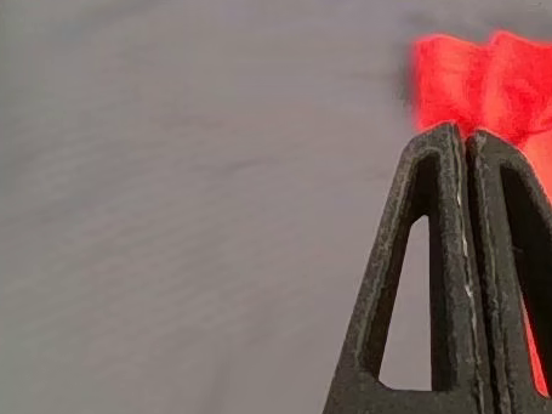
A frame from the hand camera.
> Is the camera more than 4.7 centimeters away from the point at column 488, row 271? True or false?
True.
> What depth does the camera see the point at column 57, row 1 at? I need it in cm.
Around 44.9 centimeters.
> Length of the straight line joining the point at column 482, row 324 and the point at column 169, row 47? I need it in cm.
Around 39.1 centimeters.
